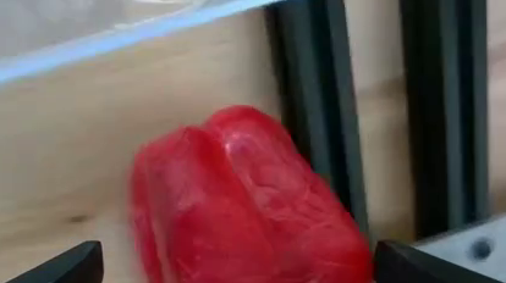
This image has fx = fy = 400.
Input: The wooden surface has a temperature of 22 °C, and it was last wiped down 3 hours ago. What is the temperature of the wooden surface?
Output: The wooden surface is at 22 °C.
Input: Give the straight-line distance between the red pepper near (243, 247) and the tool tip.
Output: Approximately 0.3 inches
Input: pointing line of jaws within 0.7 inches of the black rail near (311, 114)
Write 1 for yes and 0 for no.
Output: 0
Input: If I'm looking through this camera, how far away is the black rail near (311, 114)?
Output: Approximately 5.8 inches
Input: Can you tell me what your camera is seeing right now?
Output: I see a shiny red object that looks like a bell pepper on a light wooden surface, with dark rails beside it and a clear, blue-tinted edge at the upper left.
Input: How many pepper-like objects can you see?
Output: Just one.
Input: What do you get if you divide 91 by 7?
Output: Dividing 91 by 7 gives 13.
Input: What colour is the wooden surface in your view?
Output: The wooden surface is light tan.
